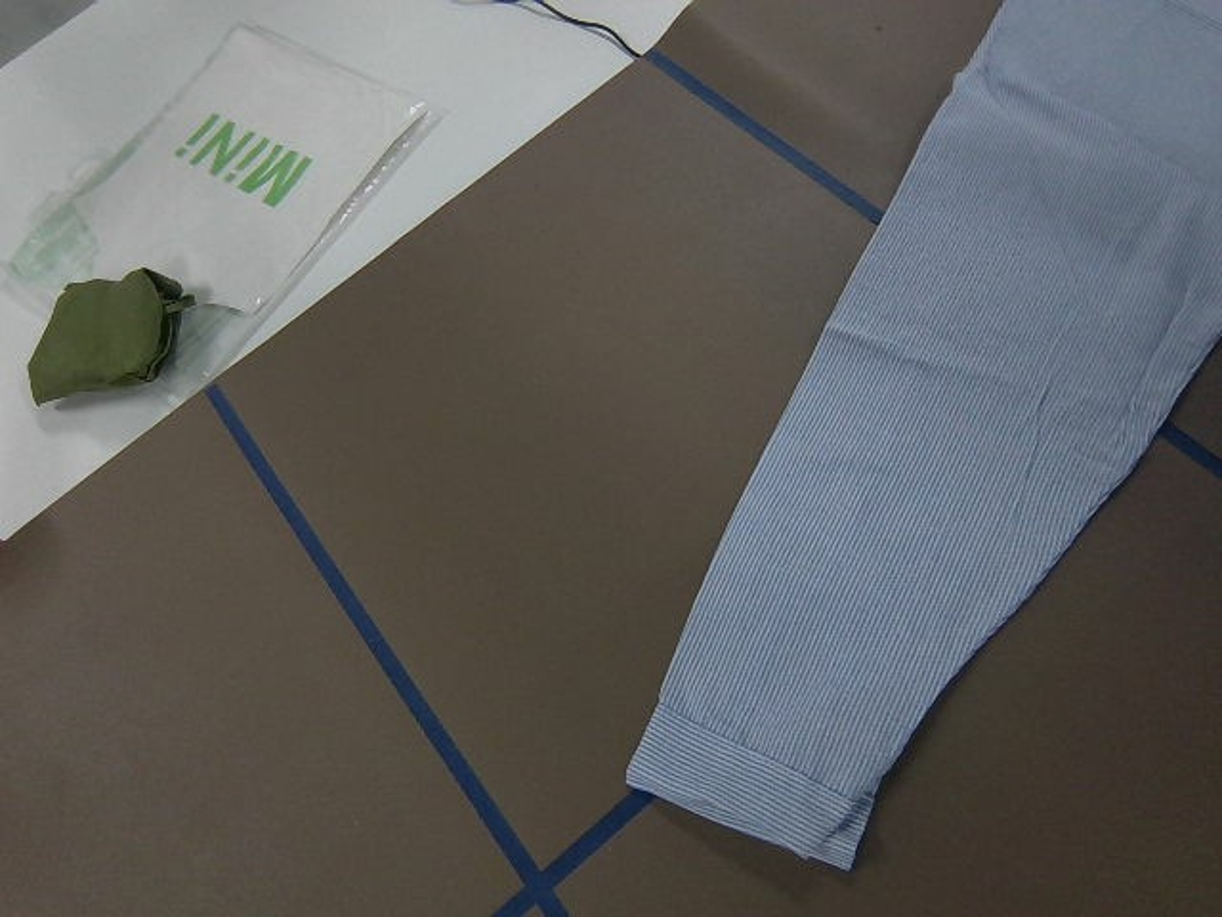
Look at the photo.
Quick check: width of the green pouch at [105, 335]?
Answer: 12.6 cm
